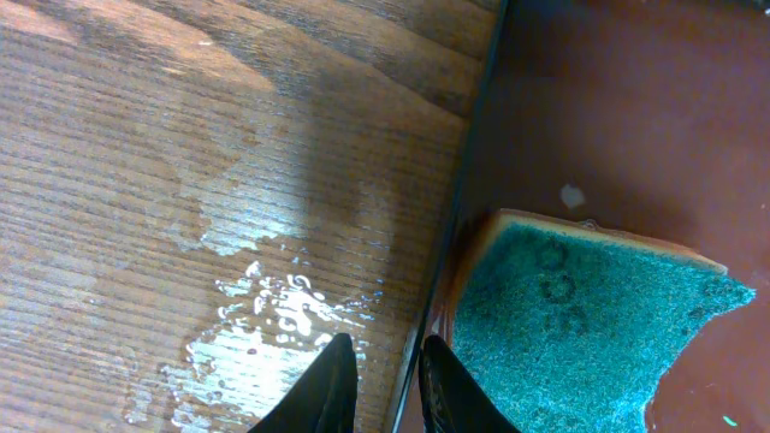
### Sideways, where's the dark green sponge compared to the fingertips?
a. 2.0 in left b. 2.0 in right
b. 2.0 in right

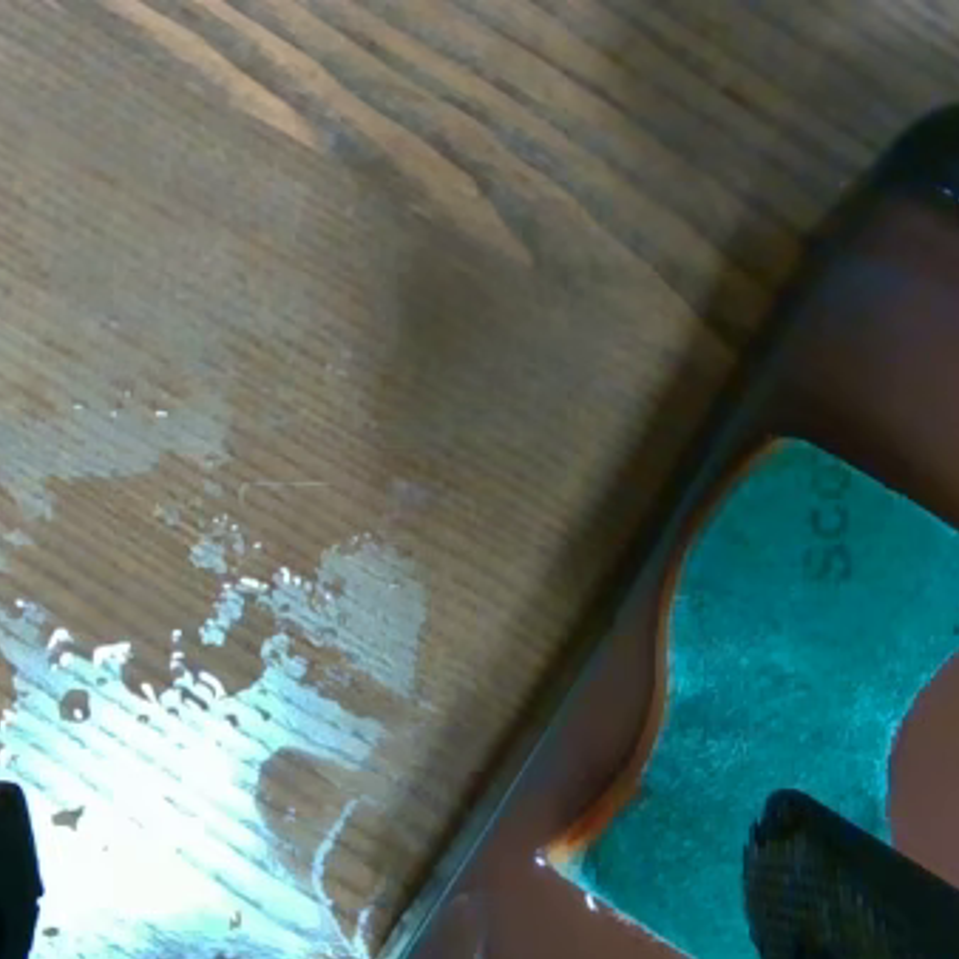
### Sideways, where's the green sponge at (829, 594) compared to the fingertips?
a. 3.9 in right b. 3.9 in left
a. 3.9 in right

